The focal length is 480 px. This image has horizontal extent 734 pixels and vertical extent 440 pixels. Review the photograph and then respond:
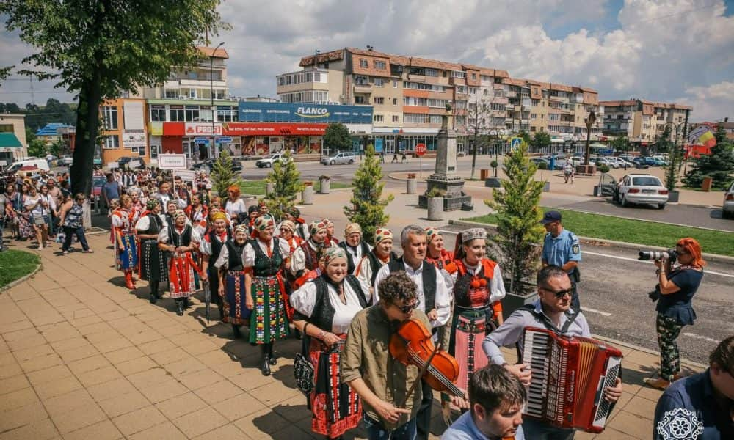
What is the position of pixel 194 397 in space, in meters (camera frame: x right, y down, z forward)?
(-2.01, 2.07, 5.55)

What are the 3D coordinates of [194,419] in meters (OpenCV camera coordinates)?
(-1.84, 2.13, 5.07)

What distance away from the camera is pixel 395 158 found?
6625 centimetres

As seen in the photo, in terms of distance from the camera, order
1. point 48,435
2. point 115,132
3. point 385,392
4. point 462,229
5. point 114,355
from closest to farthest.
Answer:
1. point 385,392
2. point 48,435
3. point 114,355
4. point 462,229
5. point 115,132

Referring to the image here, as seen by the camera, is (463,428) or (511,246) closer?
(463,428)

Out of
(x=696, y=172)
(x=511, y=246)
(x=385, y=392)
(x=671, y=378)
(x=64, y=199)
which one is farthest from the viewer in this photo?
(x=696, y=172)

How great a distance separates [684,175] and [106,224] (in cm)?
4140

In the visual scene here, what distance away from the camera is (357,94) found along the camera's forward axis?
73875 mm

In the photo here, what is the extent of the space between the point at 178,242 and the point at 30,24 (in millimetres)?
10345

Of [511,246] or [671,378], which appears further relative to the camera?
[511,246]

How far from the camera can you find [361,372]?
10.7 ft

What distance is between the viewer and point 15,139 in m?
41.7

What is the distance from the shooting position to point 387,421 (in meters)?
3.07

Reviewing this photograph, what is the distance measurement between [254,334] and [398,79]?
7523 centimetres

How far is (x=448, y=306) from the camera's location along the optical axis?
440cm

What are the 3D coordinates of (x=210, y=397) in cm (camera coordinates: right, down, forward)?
(-183, 207, 555)

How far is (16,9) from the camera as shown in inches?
579

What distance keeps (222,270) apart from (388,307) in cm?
478

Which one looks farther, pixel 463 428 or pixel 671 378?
pixel 671 378

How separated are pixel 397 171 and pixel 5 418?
4271 cm

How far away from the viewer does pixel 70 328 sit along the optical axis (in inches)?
306

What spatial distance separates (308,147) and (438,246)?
6327cm

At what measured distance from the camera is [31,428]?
495cm
